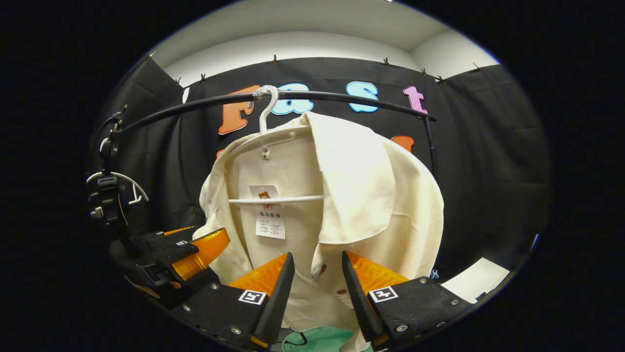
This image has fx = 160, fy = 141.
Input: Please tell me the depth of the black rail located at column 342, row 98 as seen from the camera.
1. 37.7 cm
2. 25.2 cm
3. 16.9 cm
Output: 2
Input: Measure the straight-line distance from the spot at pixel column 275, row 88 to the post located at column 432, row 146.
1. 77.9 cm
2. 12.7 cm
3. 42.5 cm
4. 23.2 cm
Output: 3
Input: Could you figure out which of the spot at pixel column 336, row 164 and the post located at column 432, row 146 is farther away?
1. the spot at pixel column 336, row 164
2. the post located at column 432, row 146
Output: 2
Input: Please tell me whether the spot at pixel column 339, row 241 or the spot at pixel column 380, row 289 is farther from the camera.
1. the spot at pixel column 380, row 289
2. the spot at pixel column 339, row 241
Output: 2
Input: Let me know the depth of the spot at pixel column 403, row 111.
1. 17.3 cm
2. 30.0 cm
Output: 2
